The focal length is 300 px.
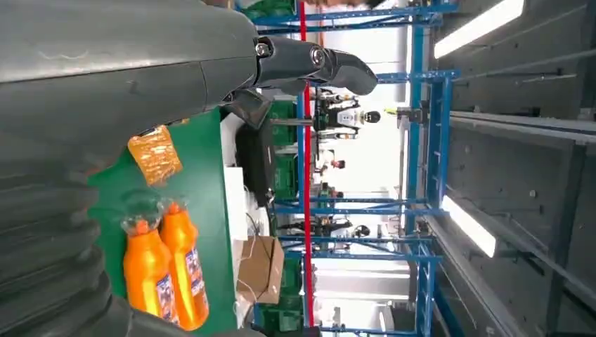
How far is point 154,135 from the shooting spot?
551 mm

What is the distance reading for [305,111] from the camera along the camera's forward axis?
223.1cm
